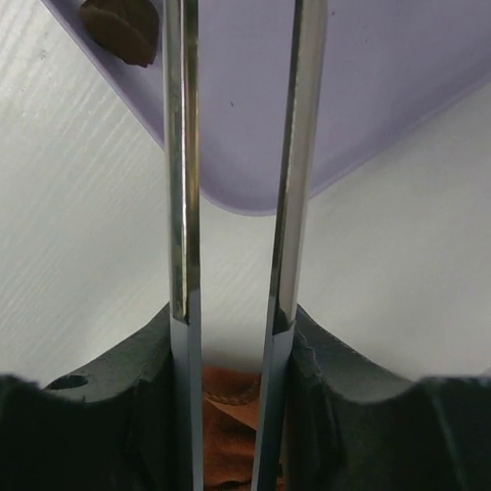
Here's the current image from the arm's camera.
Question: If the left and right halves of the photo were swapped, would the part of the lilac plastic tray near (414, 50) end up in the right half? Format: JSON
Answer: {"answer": "no"}

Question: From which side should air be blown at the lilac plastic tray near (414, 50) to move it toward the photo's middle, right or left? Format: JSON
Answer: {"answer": "right"}

